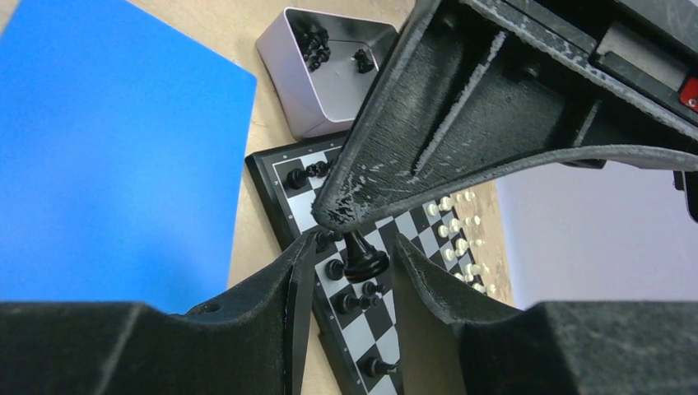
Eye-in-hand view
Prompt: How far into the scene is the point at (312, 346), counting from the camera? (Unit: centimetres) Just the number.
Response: 31.0

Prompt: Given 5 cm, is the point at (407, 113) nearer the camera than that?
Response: No.

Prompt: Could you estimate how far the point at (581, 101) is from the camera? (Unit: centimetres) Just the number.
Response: 11.2

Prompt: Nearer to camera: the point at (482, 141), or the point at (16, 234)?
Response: point at (482, 141)

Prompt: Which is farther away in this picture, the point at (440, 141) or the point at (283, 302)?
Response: point at (440, 141)

